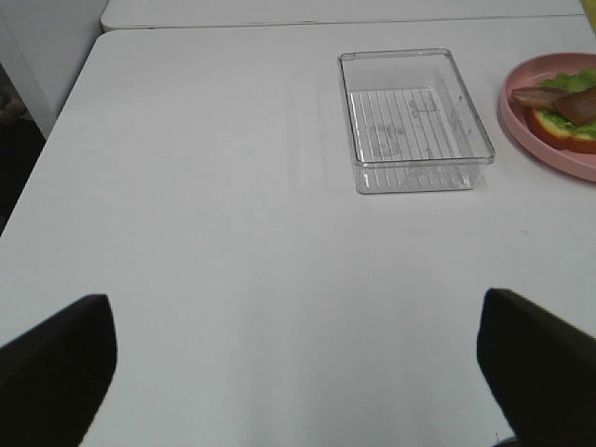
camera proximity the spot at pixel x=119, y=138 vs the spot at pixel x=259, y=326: The spot at pixel x=259, y=326
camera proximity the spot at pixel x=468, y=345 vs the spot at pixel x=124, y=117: The spot at pixel x=468, y=345
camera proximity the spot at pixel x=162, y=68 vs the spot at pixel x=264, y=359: The spot at pixel x=264, y=359
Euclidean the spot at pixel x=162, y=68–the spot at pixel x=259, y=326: 15.7 in
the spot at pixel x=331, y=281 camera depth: 16.0 in
